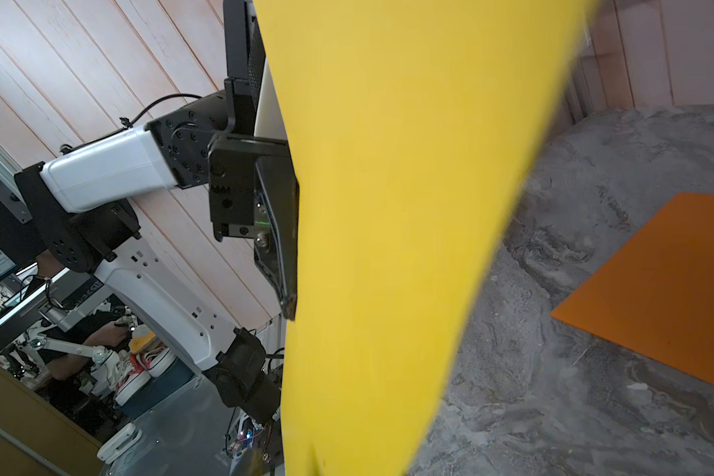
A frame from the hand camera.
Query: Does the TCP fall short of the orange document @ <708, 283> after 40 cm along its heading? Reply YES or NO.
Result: NO
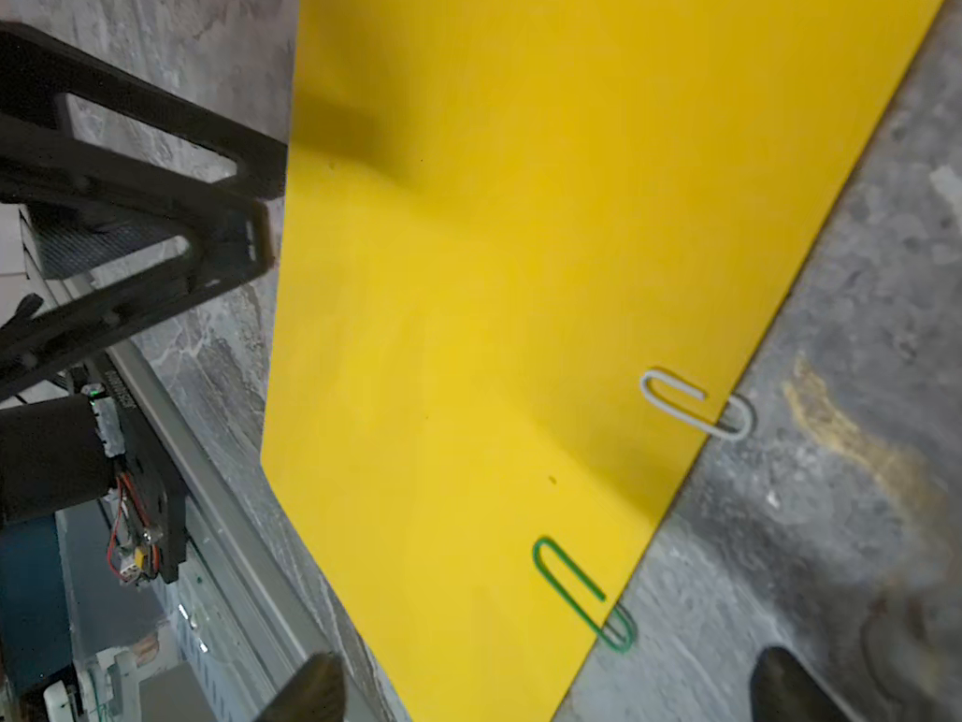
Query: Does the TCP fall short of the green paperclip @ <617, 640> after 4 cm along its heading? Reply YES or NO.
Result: NO
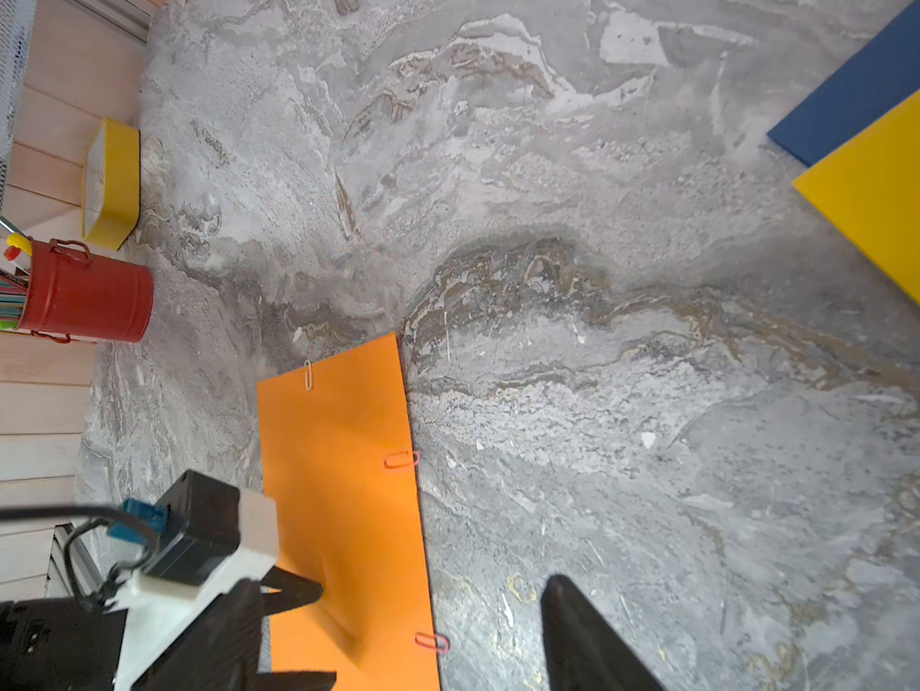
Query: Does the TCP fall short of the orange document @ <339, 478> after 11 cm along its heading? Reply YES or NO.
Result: YES
